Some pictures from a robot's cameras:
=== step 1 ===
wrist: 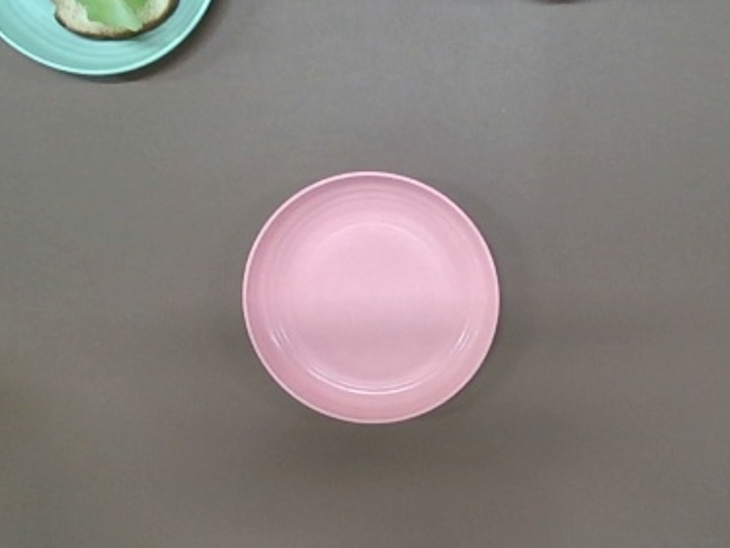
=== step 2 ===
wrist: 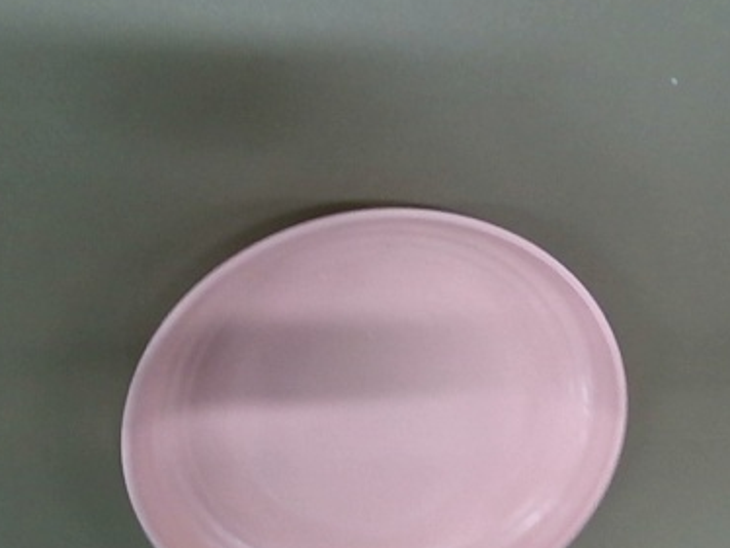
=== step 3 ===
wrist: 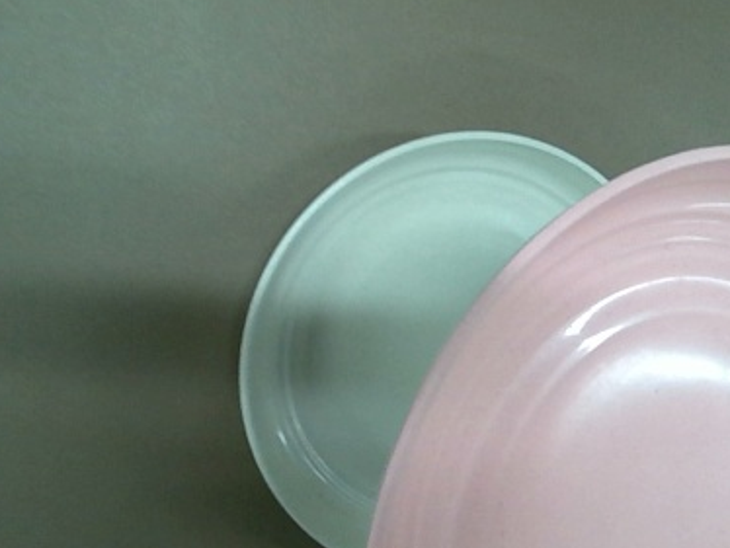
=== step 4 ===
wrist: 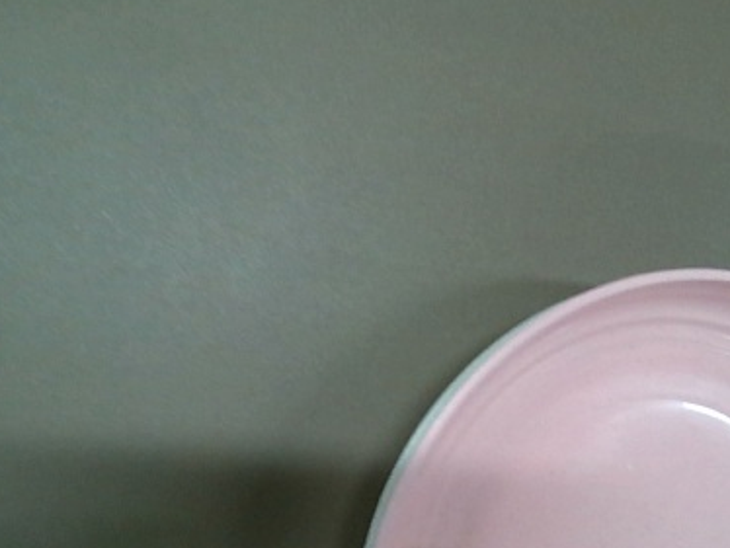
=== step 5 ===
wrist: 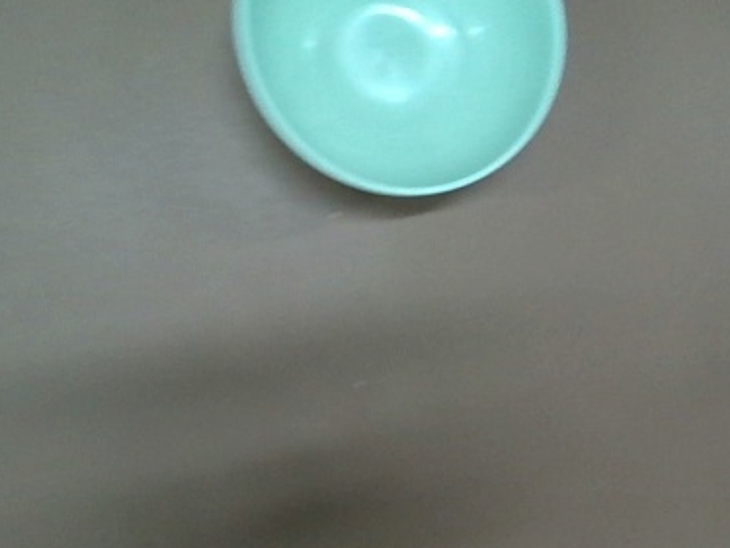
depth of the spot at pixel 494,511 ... 380 millimetres
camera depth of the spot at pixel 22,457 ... 349 millimetres
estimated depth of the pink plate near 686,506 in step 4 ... 231 millimetres
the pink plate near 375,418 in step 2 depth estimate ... 317 millimetres
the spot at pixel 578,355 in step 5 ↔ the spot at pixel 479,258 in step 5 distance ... 74 millimetres
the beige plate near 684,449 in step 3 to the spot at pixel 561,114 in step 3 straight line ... 204 millimetres
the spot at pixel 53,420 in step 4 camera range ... 209 millimetres
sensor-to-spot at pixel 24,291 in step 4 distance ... 212 millimetres
